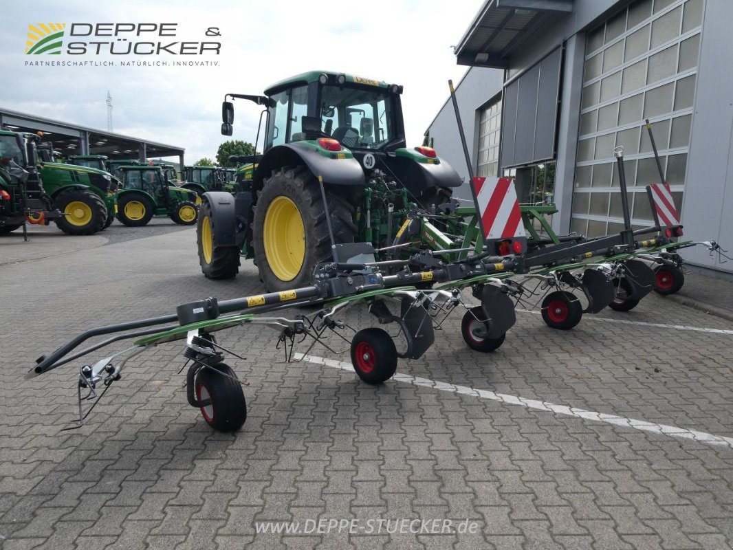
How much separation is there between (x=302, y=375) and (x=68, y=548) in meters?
2.12

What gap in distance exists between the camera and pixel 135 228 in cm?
1895

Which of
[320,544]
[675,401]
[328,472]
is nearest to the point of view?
[320,544]

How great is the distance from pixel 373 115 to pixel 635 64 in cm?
665

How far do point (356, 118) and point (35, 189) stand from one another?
11427 mm

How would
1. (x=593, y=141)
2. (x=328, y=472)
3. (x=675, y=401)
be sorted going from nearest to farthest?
(x=328, y=472) < (x=675, y=401) < (x=593, y=141)

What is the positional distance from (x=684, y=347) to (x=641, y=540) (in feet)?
10.6

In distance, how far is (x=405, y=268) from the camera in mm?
4637

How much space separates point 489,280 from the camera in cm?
434

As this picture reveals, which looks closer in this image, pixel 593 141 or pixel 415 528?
pixel 415 528

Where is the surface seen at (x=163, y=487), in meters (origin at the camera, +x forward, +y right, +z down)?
(2.60, -0.98, 1.03)

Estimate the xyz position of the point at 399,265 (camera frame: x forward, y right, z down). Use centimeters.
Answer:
(559, 35, -10)

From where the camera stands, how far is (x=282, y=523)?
232 centimetres

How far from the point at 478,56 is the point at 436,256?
13662mm

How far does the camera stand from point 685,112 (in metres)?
8.87

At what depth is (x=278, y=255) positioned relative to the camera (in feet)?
21.4

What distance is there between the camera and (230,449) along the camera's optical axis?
2947mm

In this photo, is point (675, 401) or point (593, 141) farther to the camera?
point (593, 141)

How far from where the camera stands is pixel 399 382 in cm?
396

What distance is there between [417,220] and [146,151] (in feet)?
141

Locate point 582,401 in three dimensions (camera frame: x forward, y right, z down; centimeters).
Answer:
(362, 146, 85)

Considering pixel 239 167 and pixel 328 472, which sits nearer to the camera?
pixel 328 472

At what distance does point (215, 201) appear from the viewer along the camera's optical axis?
760 cm
